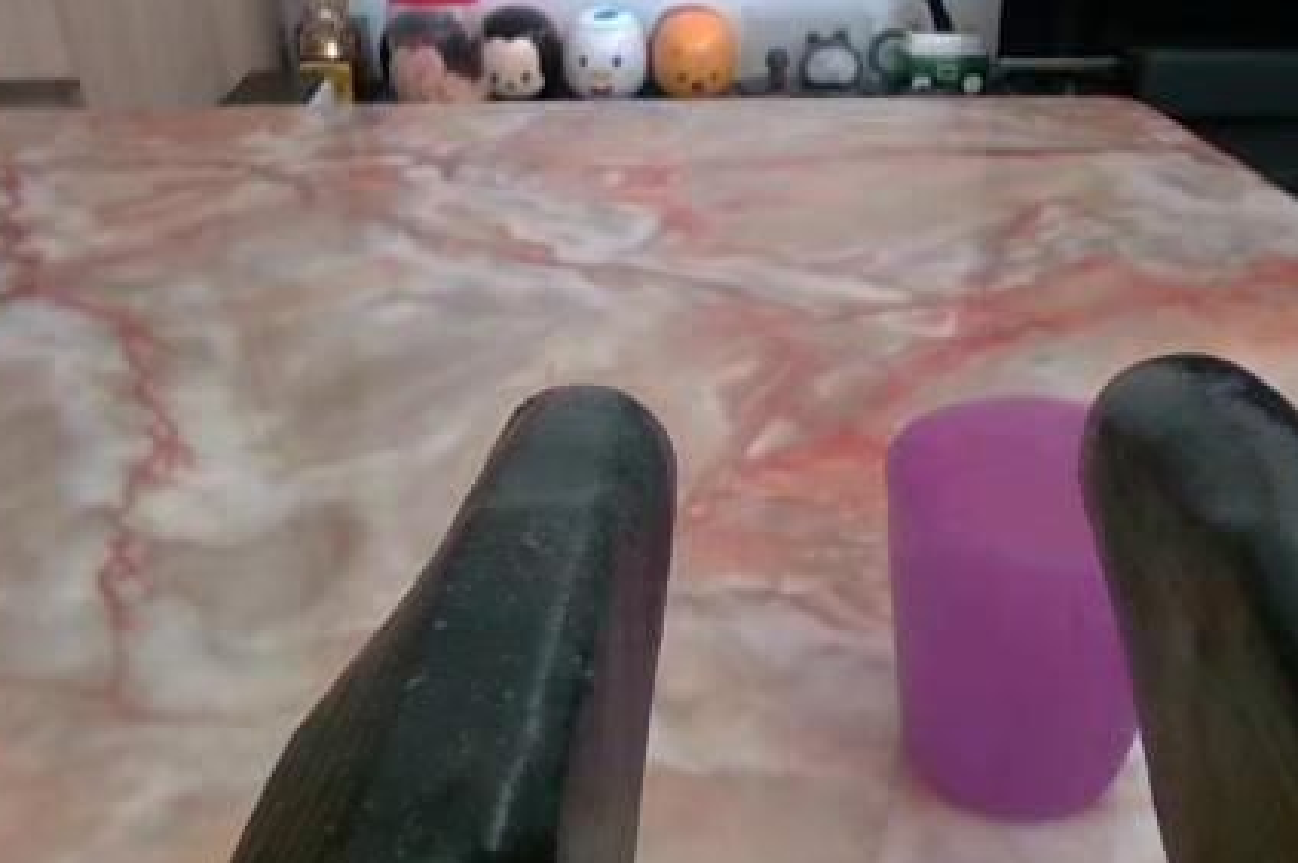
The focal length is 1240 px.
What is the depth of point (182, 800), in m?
0.293
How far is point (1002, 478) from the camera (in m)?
0.283
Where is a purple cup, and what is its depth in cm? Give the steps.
Position in the image: (1017, 720)
Endpoints: (996, 398), (1024, 817)
Size in the image = √((1024 - 996)² + (817 - 398)²) = 420 px
Real size ≈ 9.9 cm
Distance = focal length × real size / size in the image = 1240 × 9.9 / 420 = 29.2 cm
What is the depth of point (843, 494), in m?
0.419
